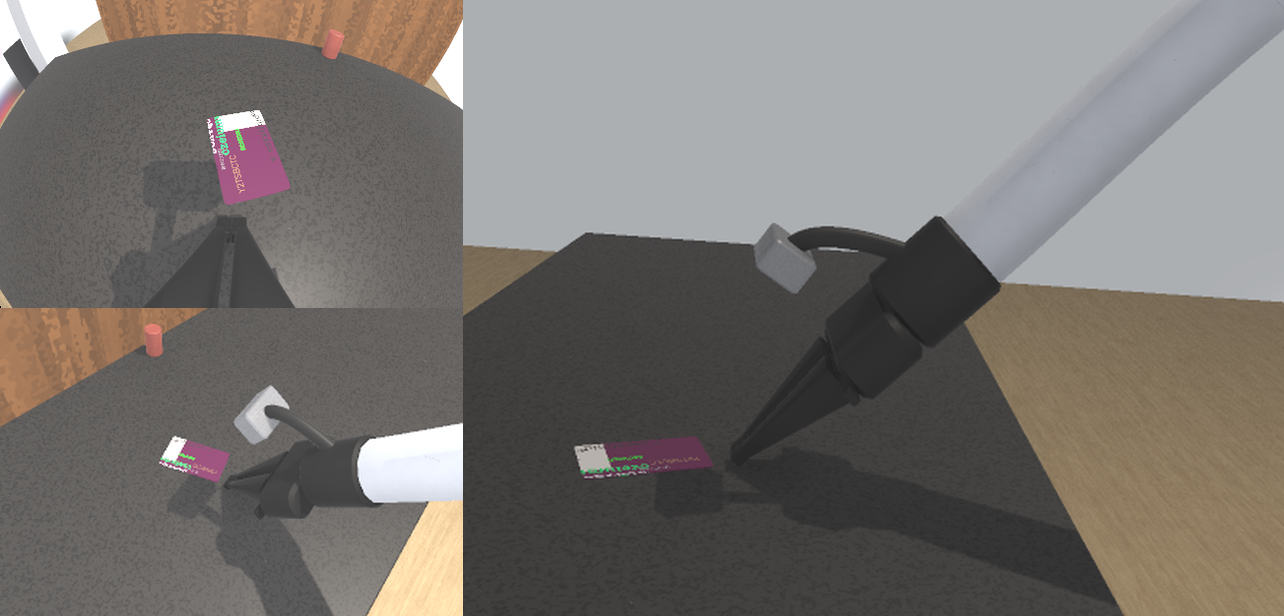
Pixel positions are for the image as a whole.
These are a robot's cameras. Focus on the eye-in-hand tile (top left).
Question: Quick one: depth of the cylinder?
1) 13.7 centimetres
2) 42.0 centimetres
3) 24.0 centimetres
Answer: 3)

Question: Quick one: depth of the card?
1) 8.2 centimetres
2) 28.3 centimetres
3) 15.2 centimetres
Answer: 3)

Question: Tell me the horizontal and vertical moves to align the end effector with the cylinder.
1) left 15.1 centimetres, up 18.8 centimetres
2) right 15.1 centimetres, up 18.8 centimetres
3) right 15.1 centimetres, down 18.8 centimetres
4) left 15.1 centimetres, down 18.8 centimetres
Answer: 2)

